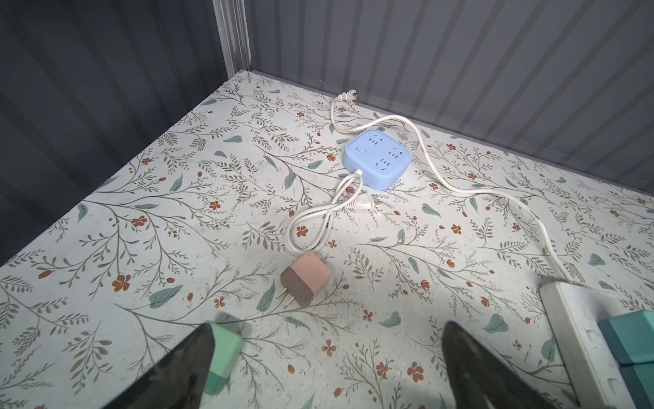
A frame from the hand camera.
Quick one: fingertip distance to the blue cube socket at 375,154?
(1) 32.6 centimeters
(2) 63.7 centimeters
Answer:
1
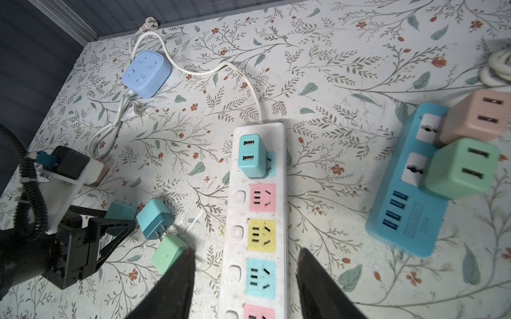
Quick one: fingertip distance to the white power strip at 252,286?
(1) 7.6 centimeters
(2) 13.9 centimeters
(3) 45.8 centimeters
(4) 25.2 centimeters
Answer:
2
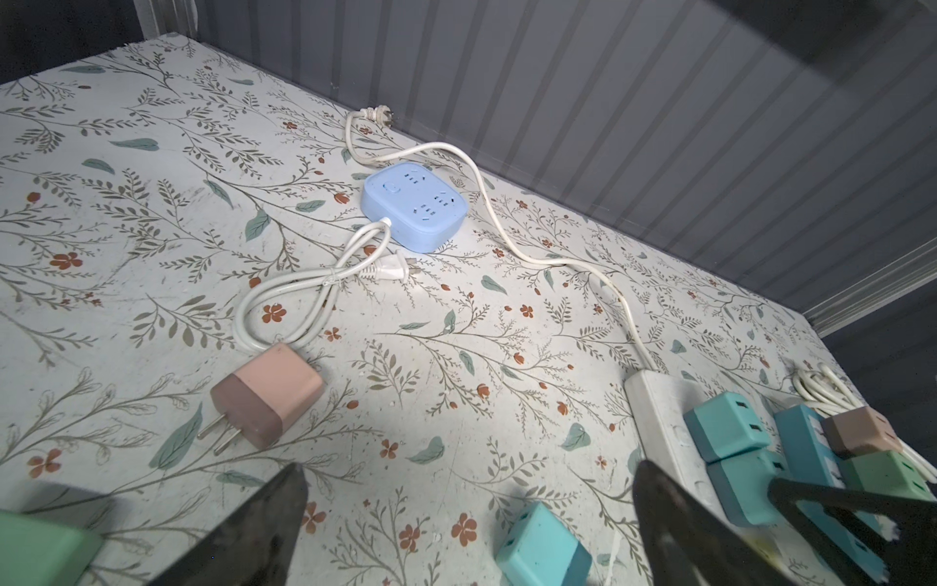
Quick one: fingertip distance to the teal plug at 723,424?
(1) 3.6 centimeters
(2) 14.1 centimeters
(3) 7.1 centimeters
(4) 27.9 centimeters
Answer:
4
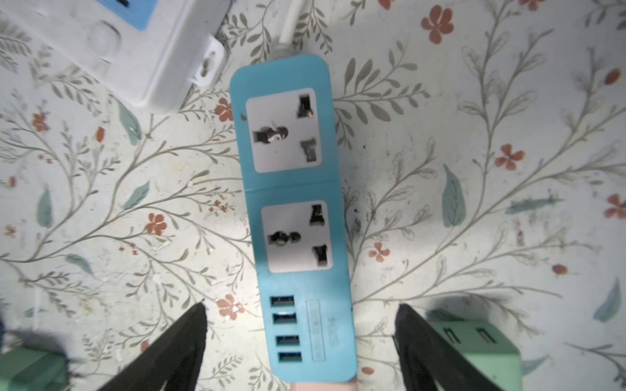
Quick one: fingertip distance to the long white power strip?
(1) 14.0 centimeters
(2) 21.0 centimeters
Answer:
1
